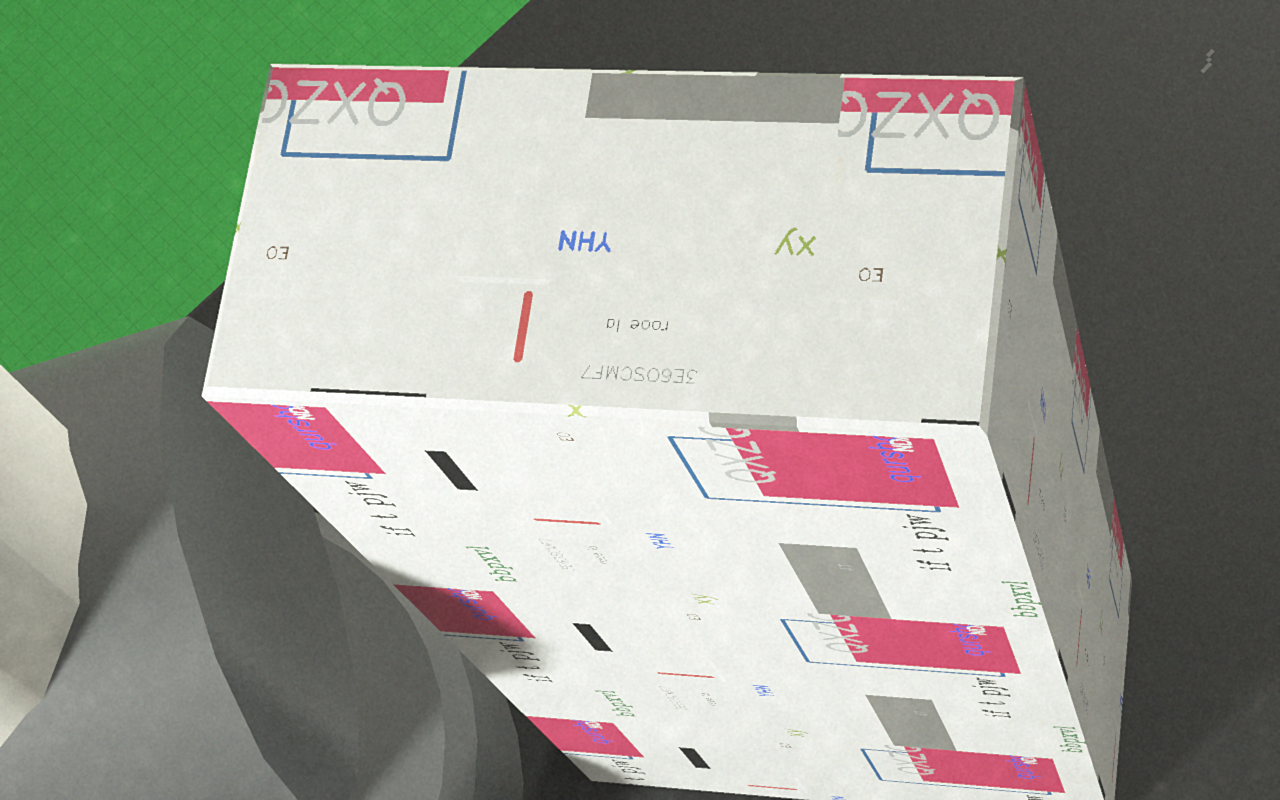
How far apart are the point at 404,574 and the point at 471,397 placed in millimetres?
69

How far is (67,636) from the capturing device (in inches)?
13.31

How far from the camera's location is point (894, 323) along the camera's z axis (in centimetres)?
28.2

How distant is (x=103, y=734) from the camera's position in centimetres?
34.1

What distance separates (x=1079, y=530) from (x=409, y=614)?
119 mm

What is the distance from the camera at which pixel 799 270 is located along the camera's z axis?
0.286 metres

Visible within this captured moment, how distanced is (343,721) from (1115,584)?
0.119m

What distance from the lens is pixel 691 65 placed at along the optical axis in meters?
0.501

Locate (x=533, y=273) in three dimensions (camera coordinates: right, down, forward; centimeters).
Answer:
(-1.1, -1.3, 29.3)

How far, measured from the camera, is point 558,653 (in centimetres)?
38.0

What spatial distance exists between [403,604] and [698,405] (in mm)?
162

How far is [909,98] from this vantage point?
11.45 inches

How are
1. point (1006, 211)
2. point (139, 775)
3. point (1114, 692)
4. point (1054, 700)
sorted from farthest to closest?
point (1114, 692) → point (1054, 700) → point (139, 775) → point (1006, 211)

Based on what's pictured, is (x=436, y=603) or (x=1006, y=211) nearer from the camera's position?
(x=1006, y=211)

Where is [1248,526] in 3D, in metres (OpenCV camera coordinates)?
(0.098, 0.020, 0.446)

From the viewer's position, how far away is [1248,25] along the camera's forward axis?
18.84 inches

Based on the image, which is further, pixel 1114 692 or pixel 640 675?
pixel 1114 692

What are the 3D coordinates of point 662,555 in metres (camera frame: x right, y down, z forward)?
(0.003, 0.018, 0.330)

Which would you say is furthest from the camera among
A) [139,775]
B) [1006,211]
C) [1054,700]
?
[1054,700]

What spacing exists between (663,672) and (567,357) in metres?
0.103

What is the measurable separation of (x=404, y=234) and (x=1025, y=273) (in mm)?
67

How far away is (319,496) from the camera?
1.071 feet

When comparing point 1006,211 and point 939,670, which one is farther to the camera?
point 939,670
